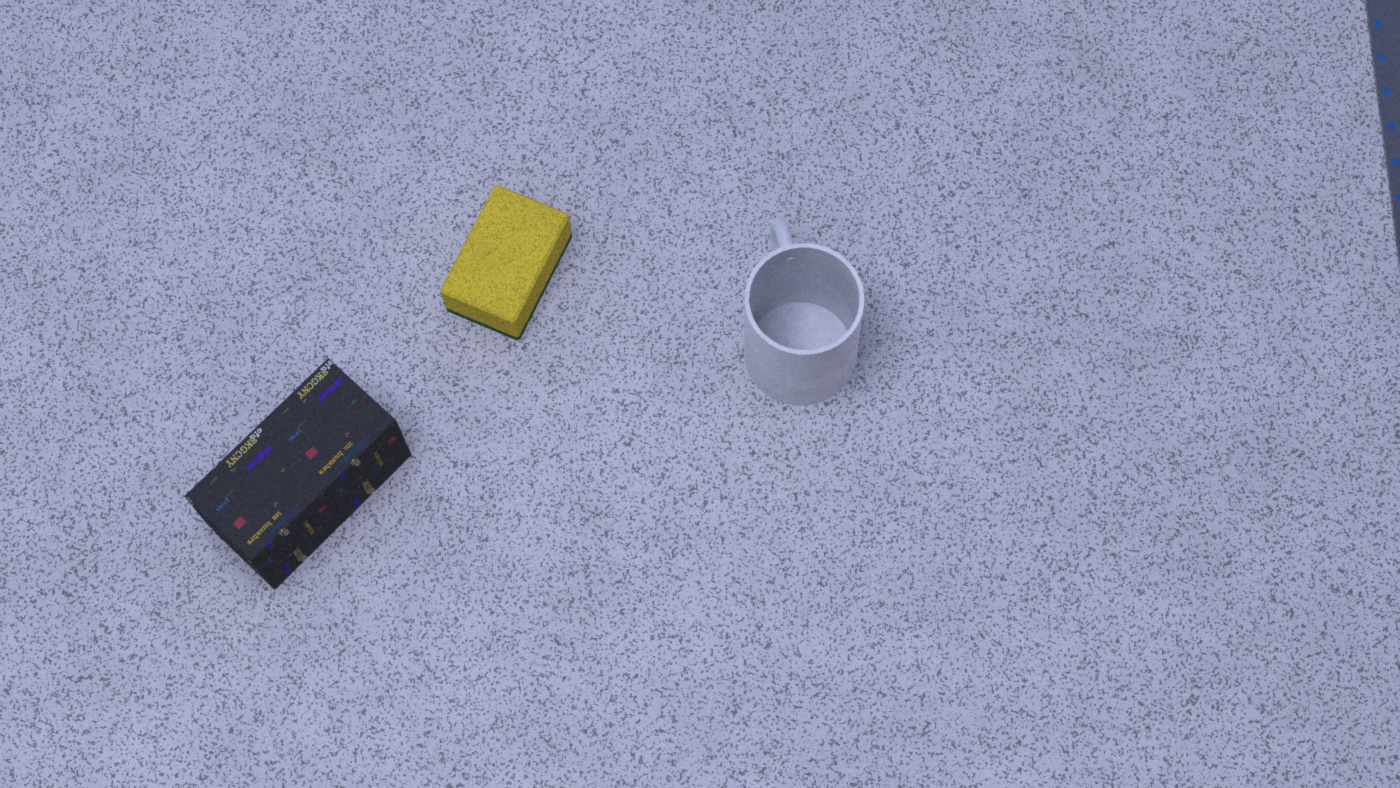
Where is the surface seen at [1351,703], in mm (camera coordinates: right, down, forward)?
(425, 202, 1455)

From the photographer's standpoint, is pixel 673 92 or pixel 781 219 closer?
pixel 781 219

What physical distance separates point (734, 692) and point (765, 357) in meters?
0.22

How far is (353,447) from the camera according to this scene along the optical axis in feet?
4.74

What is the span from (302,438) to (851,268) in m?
0.37

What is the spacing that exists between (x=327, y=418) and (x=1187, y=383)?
1.909 feet

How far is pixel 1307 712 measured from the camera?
1.45 m

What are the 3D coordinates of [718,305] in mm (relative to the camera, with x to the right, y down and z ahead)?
(13, -62, 1554)

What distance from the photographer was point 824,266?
148.0 centimetres

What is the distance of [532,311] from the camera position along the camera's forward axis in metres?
1.55

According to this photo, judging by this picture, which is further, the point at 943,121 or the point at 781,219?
the point at 943,121

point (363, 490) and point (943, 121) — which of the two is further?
point (943, 121)

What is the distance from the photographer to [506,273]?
152.4 centimetres

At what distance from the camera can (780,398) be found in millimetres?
1523

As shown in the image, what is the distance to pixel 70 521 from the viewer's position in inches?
59.43

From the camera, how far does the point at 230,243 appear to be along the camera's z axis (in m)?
1.57

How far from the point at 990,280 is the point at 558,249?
30.2cm
